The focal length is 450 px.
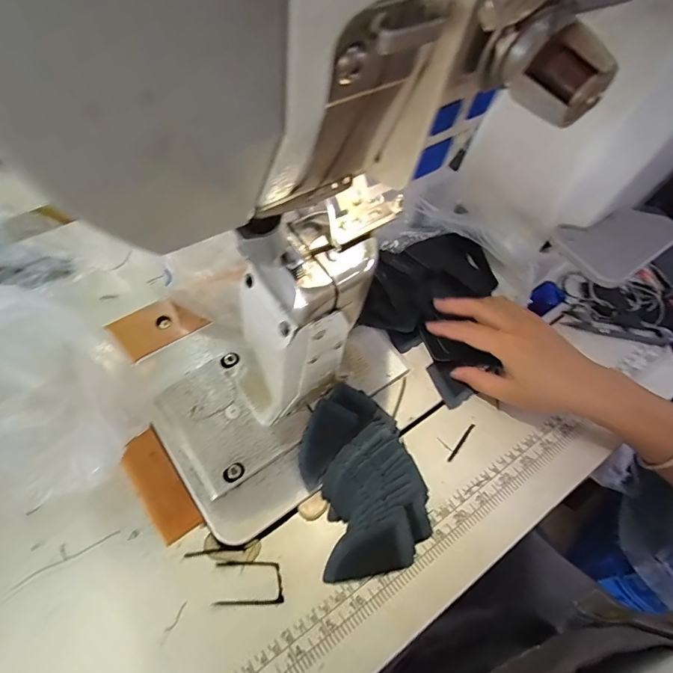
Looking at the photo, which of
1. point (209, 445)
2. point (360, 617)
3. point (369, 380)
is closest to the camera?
point (360, 617)

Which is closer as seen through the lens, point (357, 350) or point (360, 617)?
point (360, 617)

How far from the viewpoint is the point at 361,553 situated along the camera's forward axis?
0.33 meters

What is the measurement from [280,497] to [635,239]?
15.22 inches

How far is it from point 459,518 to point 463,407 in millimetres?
97

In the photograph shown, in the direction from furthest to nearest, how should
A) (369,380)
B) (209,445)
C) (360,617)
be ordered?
(369,380) → (209,445) → (360,617)

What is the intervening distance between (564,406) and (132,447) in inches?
13.46

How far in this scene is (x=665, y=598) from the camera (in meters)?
0.64

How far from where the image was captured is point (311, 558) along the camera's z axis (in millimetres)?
334

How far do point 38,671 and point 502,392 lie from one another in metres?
0.38

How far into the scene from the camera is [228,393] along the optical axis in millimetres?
375

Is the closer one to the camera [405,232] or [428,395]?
[405,232]

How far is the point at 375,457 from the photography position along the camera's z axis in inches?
13.92

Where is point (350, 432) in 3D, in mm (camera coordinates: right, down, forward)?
(11, 77, 360)

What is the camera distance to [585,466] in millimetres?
375

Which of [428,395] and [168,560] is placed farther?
[428,395]

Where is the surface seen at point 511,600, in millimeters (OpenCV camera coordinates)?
(169, 254, 436)

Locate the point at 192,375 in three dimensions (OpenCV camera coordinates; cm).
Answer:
(-12.1, 3.3, 38.1)

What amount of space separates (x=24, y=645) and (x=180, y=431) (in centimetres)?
16.5

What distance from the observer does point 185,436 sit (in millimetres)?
359

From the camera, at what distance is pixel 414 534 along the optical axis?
0.34 m

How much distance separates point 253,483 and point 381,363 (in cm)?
14.9

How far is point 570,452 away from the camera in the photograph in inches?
15.06
